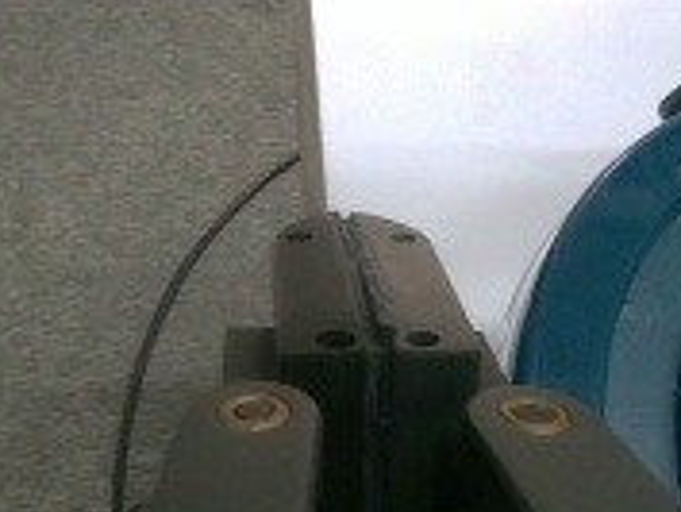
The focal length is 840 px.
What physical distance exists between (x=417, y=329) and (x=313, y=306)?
0.013 m

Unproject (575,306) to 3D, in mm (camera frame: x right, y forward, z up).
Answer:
(27, 99, -6)

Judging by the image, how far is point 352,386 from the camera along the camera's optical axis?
86 mm

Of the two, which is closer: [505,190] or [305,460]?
[305,460]

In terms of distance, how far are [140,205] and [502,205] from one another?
0.850m

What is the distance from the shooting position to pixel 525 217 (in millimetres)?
196

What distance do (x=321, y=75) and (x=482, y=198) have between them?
0.053 meters

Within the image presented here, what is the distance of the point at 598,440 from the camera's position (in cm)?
7.6

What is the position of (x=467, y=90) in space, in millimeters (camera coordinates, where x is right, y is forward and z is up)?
(32, 217, 42)

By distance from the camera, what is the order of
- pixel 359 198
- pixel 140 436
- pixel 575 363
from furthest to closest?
pixel 140 436, pixel 359 198, pixel 575 363

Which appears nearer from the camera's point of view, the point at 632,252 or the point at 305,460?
the point at 305,460

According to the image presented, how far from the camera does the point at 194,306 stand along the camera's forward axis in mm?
933

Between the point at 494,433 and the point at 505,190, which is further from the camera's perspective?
the point at 505,190

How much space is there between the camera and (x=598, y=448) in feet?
0.246

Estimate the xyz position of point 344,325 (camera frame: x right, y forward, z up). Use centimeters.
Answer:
(0.0, 9.2, -0.8)

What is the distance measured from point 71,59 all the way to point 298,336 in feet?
3.683

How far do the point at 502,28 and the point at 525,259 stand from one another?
7.6 cm

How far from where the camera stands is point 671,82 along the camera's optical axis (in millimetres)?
230

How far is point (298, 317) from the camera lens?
9.4cm

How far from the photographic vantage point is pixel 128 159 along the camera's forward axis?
40.74 inches

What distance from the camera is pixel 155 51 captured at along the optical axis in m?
1.152

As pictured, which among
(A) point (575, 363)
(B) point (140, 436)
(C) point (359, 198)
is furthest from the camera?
(B) point (140, 436)

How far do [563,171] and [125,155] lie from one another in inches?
35.41
